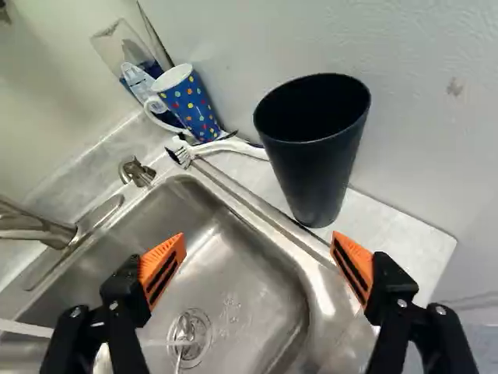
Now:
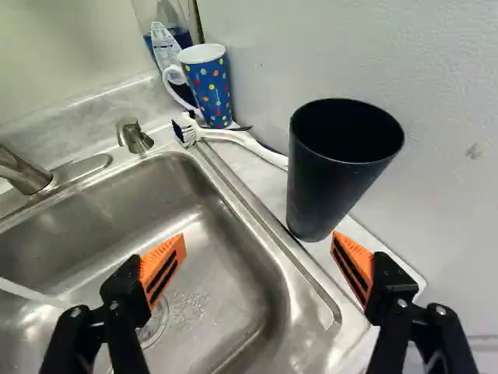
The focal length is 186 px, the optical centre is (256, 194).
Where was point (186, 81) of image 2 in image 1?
[167, 107]
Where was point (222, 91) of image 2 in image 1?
[201, 106]
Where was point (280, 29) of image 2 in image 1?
[231, 30]
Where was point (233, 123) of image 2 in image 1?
[222, 132]
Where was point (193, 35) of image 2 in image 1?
[162, 63]
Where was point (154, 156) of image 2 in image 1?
[159, 184]
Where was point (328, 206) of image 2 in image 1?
[319, 188]
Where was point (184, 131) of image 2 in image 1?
[177, 154]
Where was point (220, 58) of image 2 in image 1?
[190, 76]
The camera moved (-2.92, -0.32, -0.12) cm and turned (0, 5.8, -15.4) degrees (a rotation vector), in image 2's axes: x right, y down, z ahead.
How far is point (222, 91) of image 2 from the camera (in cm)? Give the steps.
Same point in image 1: (201, 106)
Lens distortion: small
With the camera's turn undone = (201, 106) rotated by (0, -5.8, 15.4) degrees = (207, 89)
Parallax in x = 207 - 222 = -15 px
Pixels from centre = 207 - 256 = -49 px
Depth = (focal length * move right - pixels from centre * move ahead) / parallax = (186 * (-2.92) - (-49) * (-0.12)) / (-15) = (-543.12 - 5.88) / (-15) = -549 / (-15) = 36.6 cm
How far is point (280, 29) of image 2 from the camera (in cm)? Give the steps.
Same point in image 1: (231, 30)
Lens distortion: small
With the camera's turn undone = (231, 30) rotated by (0, -5.8, 15.4) degrees = (257, 26)
Parallax in x = 257 - 280 = -23 px
Pixels from centre = 257 - 256 = 1 px
Depth = (focal length * move right - pixels from centre * move ahead) / parallax = (186 * (-2.92) - 1 * (-0.12)) / (-23) = (-543.12 - (-0.12)) / (-23) = -543 / (-23) = 23.6 cm
